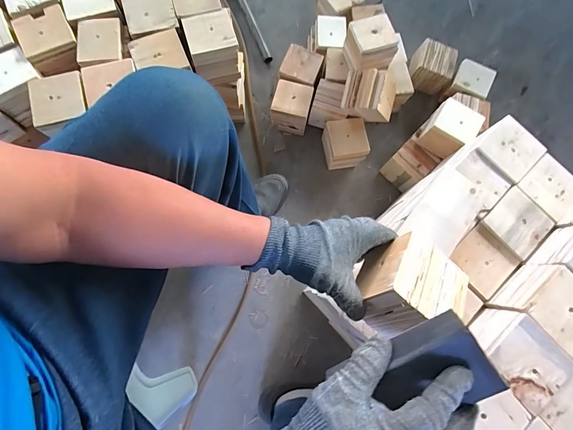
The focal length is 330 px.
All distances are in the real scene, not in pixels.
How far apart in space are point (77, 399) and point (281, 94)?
73.1cm

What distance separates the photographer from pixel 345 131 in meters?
0.824

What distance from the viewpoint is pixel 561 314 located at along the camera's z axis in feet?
1.515

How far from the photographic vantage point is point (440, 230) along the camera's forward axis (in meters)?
0.530

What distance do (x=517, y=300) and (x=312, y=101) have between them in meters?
0.610

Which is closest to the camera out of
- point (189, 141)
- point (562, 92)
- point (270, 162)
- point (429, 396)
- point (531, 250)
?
point (429, 396)

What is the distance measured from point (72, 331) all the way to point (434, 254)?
0.402m

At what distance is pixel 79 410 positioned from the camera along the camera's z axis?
305 mm

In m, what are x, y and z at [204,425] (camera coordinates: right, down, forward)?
(-0.177, 0.452, 0.719)

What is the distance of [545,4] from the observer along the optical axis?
1.084 meters

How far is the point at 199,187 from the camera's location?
1.289ft

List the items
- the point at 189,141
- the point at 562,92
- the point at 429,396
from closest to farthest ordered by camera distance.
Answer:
1. the point at 429,396
2. the point at 189,141
3. the point at 562,92

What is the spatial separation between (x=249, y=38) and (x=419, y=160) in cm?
62.1

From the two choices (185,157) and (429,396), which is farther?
(185,157)

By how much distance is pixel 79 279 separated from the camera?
1.149 feet

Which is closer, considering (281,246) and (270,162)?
(281,246)

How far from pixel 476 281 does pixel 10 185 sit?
0.602 meters

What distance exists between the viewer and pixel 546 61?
103.3 cm

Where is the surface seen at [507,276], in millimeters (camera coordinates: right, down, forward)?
(360, 100, 545)

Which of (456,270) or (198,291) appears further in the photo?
(198,291)

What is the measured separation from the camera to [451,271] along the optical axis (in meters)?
0.397

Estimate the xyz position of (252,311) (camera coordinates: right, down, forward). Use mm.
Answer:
(-82, 229, 797)

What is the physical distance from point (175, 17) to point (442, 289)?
0.671 metres
